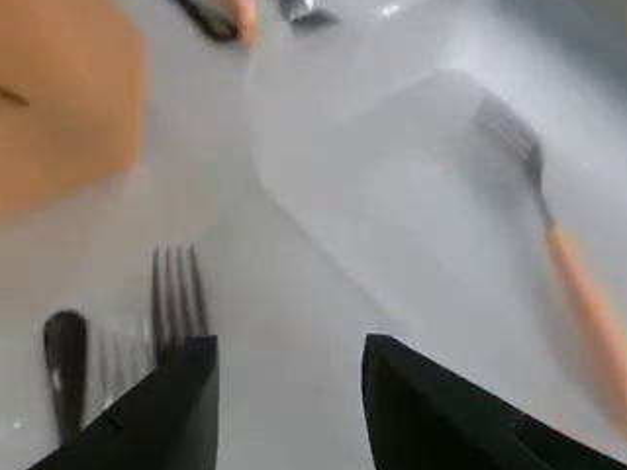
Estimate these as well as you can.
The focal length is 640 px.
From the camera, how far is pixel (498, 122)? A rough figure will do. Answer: approx. 40 centimetres
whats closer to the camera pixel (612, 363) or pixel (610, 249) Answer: pixel (612, 363)
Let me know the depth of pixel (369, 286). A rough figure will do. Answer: approx. 32 centimetres
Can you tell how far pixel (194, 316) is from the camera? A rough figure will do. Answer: approx. 29 centimetres
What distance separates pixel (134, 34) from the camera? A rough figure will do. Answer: approx. 31 centimetres
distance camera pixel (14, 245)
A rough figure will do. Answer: approx. 30 centimetres
